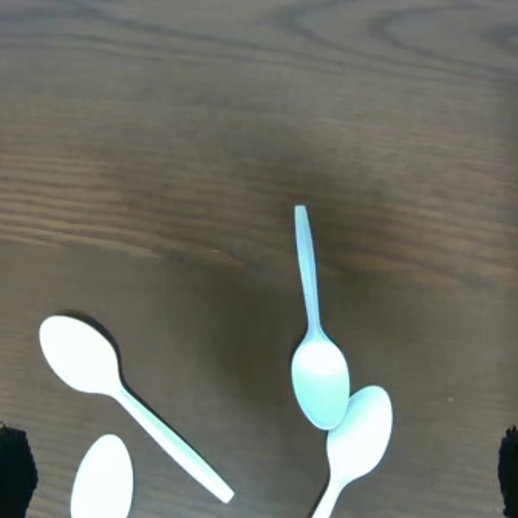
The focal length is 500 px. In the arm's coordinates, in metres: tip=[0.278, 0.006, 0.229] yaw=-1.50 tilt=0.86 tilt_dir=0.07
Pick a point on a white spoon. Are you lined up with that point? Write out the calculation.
White spoon: pixel (320, 371)
Spot straight below the gripper: (257, 483)
Error right in the image: about 0.040 m
Error up in the image: about 0.068 m
Image right, in the arm's axes = (cos(yaw), sin(yaw)) = (cos(-1.50), sin(-1.50)) = (0.071, -0.997)
Image up, in the arm's axes = (-sin(yaw), cos(yaw)) = (0.997, 0.071)
Move = error right * image right + error up * image up = 0.040 * (0.071, -0.997) + 0.068 * (0.997, 0.071) = (0.071, -0.035) m
Target = tip + move = (0.278, 0.006) + (0.071, -0.035) = (0.349, -0.029) m
Length of the move = sqrt(0.071^2 + (-0.035)^2) = 0.079 m
Lined up (within 0.02 m)? 0.079 >= 0.02, so no
